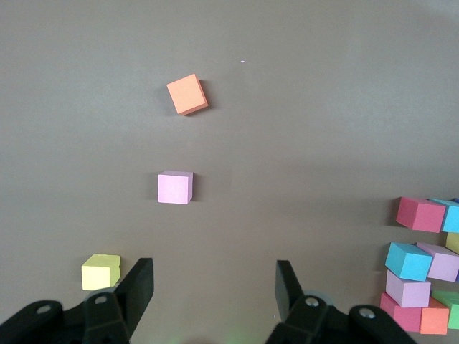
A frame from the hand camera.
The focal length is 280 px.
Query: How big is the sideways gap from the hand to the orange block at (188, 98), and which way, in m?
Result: 0.075 metres left.
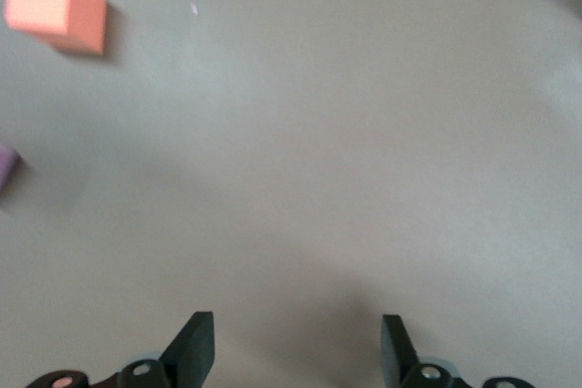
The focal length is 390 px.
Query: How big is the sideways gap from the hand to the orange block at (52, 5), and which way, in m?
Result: 0.254 metres left.
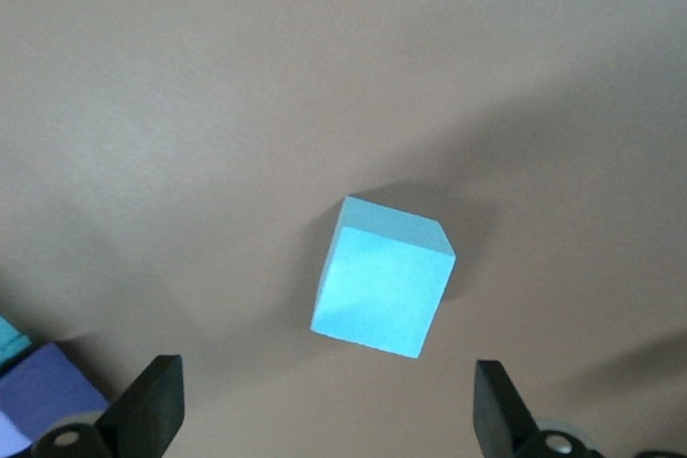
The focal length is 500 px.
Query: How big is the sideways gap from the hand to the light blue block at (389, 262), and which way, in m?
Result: 0.024 metres right.
